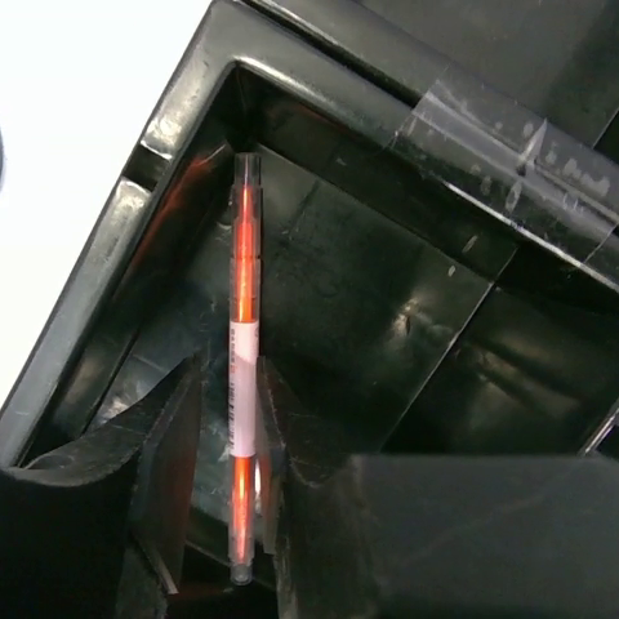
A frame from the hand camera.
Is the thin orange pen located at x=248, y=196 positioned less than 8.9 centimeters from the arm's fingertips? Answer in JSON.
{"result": true}

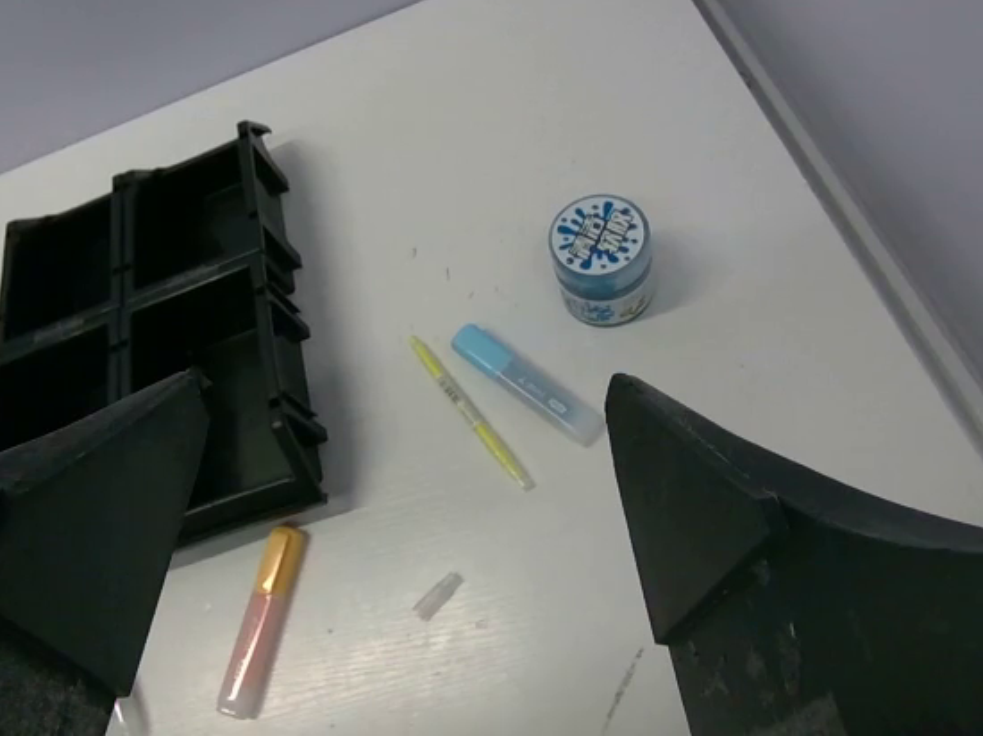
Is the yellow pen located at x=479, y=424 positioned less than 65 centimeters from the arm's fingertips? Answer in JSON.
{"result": true}

